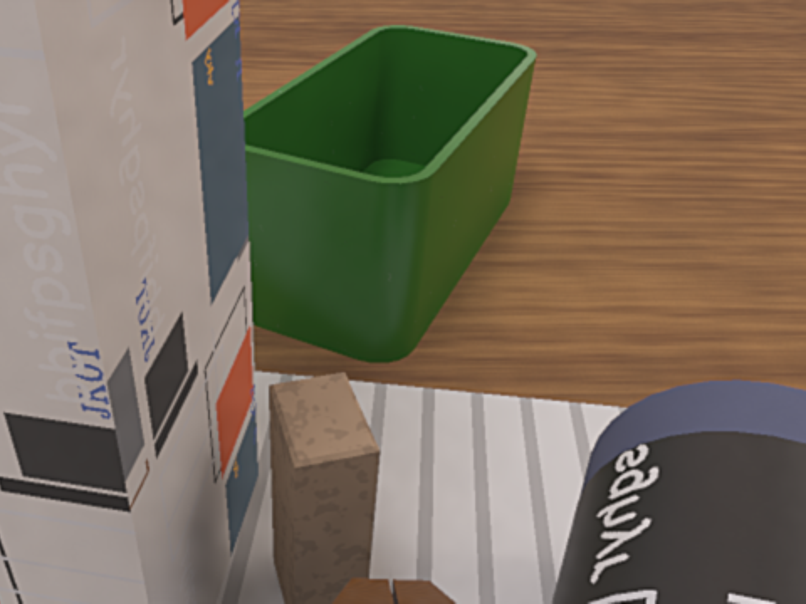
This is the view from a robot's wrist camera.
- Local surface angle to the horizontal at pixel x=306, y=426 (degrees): 0
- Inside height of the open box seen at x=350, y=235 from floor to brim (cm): 6
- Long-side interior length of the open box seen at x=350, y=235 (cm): 13
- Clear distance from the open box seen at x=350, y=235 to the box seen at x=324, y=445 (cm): 7
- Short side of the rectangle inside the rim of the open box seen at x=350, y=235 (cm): 6
